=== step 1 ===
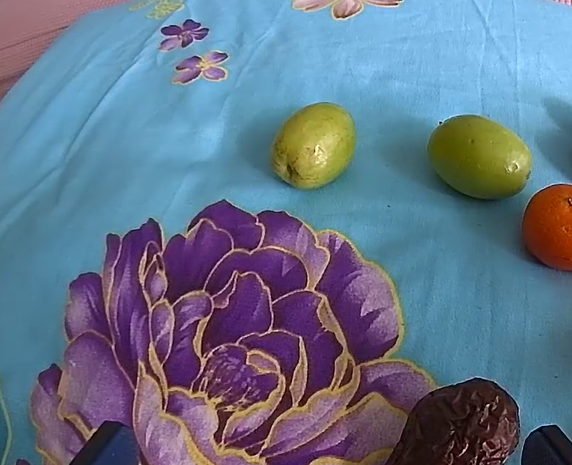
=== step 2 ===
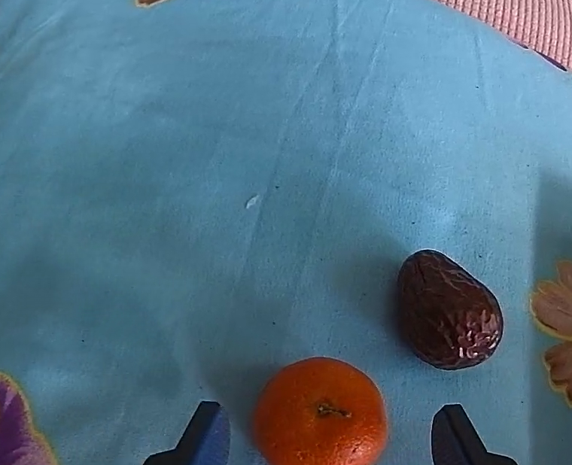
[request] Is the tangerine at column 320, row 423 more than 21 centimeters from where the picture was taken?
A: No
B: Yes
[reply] A
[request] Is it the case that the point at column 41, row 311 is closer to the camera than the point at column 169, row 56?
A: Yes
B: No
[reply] A
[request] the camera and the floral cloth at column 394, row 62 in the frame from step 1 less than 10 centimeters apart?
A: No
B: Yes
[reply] A
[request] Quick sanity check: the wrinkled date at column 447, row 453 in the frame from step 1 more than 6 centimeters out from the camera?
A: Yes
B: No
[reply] A
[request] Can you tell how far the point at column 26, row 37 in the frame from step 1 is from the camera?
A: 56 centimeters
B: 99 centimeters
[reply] A
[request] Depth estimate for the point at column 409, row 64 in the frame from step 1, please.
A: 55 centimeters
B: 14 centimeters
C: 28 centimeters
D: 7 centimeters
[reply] C
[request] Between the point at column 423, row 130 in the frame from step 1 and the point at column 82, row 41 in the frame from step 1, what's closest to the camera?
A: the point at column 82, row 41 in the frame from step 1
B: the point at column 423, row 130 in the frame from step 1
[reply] B
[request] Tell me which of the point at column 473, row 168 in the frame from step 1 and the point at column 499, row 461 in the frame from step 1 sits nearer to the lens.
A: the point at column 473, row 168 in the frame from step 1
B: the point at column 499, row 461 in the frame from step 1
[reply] B
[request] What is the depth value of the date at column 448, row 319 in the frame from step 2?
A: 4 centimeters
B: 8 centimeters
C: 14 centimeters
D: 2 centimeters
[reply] C
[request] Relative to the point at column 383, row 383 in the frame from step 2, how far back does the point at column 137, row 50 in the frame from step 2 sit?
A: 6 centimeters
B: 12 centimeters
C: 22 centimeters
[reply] A
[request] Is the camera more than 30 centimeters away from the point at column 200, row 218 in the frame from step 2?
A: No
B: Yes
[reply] A
